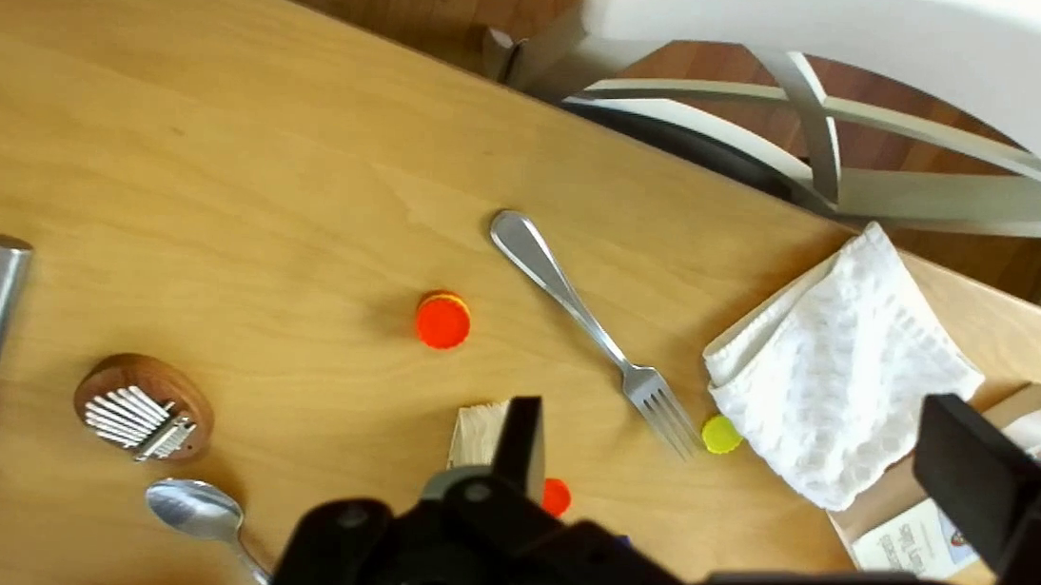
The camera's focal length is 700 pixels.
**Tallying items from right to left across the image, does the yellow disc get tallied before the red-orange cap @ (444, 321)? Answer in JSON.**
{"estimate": "yes"}

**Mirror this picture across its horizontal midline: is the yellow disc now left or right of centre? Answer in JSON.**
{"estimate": "right"}

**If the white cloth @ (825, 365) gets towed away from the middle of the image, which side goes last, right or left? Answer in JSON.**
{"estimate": "left"}

